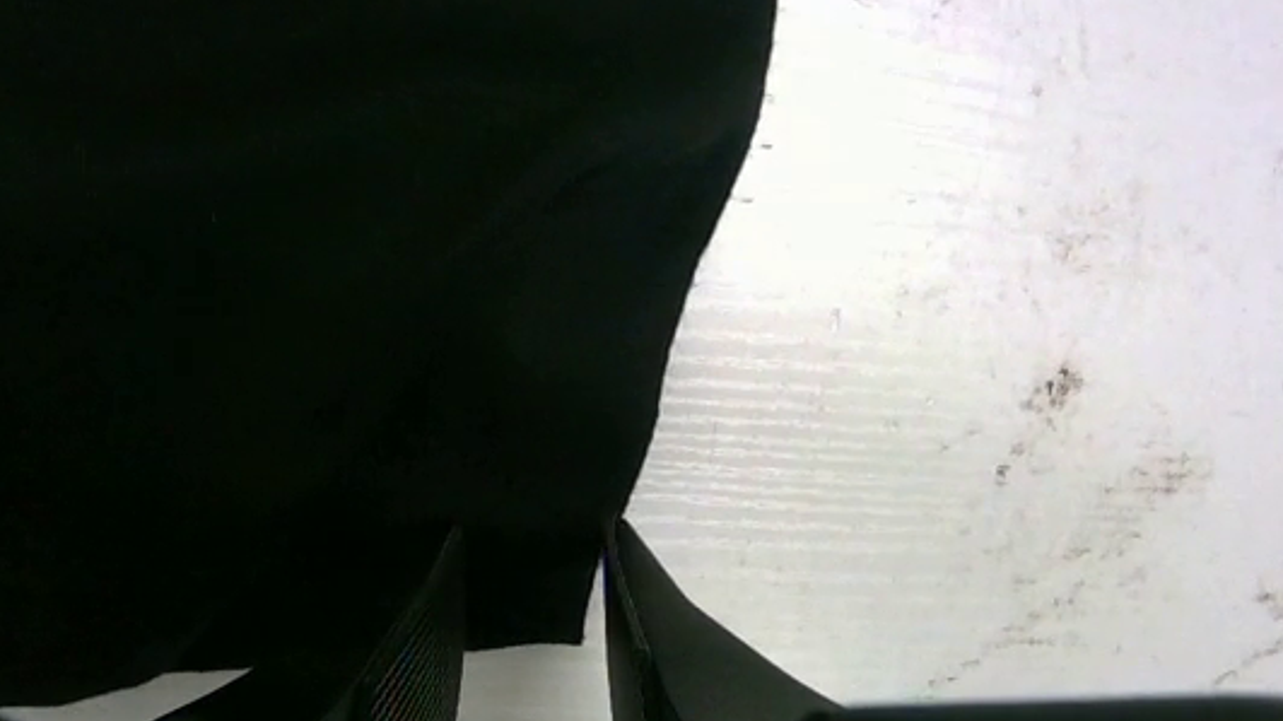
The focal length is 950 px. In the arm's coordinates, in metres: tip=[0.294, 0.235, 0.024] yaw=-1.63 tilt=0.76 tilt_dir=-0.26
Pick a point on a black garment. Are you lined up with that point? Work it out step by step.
Black garment: pixel (256, 186)
Where the gripper would land, going straight down: (527, 538)
Error right in the image: about -0.038 m
Error up in the image: about 0.055 m
Image right, in the arm's axes = (cos(yaw), sin(yaw)) = (cos(-1.63), sin(-1.63)) = (-0.059, -0.998)
Image up, in the arm's axes = (-sin(yaw), cos(yaw)) = (0.998, -0.059)
Move = error right * image right + error up * image up = -0.038 * (-0.059, -0.998) + 0.055 * (0.998, -0.059) = (0.057, 0.035) m
New position = tip + move = (0.294, 0.235) + (0.057, 0.035) = (0.351, 0.270) m
Length of the move = sqrt(0.057^2 + 0.035^2) = 0.067 m
Lined up (within 0.02 m)? 0.067 >= 0.02, so no
